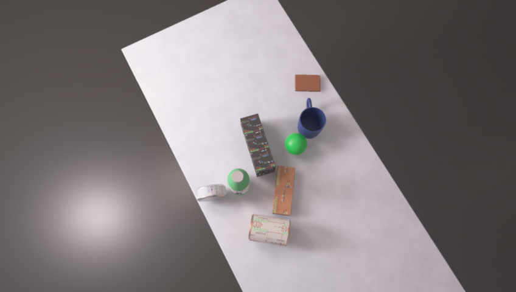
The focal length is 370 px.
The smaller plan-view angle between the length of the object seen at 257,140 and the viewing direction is 19 degrees.
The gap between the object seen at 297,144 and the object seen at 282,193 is 38 millimetres.
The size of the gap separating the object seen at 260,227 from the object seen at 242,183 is 67 millimetres.
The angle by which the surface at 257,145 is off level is 0 degrees.
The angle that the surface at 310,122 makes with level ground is 0 degrees.
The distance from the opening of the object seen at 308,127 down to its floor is 75 millimetres.
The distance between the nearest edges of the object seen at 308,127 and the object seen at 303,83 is 49 millimetres.
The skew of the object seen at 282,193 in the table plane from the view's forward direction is 5 degrees.
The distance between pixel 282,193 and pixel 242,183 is 146 millimetres.
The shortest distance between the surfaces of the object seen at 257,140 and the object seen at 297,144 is 51 millimetres.
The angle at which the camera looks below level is 75 degrees.
